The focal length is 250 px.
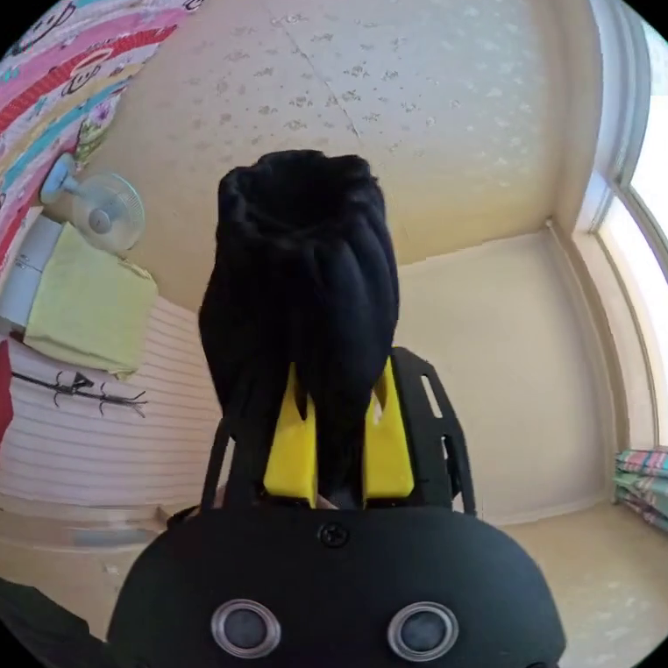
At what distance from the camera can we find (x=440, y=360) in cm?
200.3

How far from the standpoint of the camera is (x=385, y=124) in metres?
1.167

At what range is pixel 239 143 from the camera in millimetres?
1225

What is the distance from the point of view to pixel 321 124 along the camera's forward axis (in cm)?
116.4

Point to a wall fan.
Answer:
(101,211)

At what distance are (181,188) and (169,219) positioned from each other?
350 millimetres

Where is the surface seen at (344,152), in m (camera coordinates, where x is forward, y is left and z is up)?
(1.345, -0.059, 1.159)

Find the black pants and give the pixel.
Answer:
(300, 264)

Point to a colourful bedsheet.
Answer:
(26,80)

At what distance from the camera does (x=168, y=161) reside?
1.218 metres

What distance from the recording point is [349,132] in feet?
4.007

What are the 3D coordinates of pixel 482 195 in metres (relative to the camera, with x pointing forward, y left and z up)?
(1.560, -1.153, 1.107)

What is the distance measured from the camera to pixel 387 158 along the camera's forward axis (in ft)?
4.522

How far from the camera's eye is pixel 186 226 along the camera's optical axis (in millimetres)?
1763

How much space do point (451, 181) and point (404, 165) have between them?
0.389 m
